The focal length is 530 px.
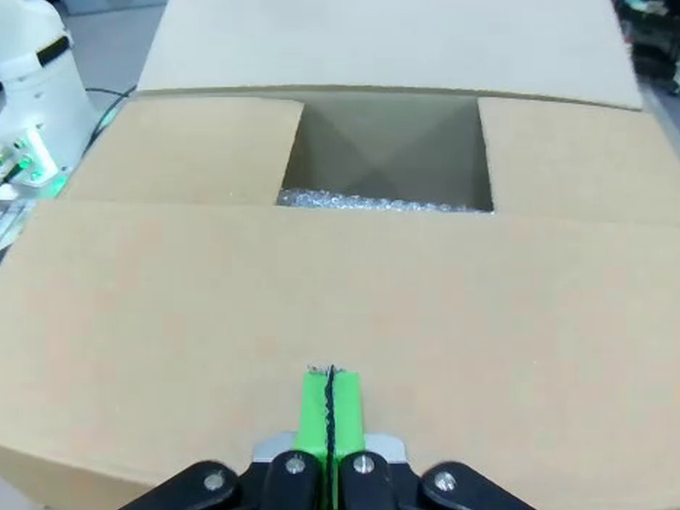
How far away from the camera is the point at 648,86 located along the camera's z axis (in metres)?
2.378

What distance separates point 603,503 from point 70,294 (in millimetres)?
207

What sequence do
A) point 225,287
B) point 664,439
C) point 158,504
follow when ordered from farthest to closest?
point 225,287, point 664,439, point 158,504

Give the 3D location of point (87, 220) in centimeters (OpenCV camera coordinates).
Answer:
(-11.2, -1.5, 21.6)

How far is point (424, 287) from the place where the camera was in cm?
18.6

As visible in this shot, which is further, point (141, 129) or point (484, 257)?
point (141, 129)

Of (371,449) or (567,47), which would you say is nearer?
(371,449)

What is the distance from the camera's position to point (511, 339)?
172 mm

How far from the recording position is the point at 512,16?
0.326 metres

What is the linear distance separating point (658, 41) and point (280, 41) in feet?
9.519

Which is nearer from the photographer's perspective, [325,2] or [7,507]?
[7,507]

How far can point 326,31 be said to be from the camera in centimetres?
33.3

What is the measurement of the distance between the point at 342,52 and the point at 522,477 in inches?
10.79

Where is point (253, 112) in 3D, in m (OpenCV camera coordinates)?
(-0.052, -0.088, 0.311)

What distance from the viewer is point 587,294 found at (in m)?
0.184

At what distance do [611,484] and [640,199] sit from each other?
154mm

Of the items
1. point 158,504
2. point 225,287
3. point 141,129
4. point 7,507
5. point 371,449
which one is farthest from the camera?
point 141,129

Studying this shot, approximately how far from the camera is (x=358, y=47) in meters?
0.325

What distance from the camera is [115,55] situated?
2.816 metres

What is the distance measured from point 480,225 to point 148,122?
0.719 feet

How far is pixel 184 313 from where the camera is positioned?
0.604 ft

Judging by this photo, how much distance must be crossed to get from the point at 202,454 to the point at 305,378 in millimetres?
46

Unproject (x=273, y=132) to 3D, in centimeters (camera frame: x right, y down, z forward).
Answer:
(-3.7, -6.9, 29.1)
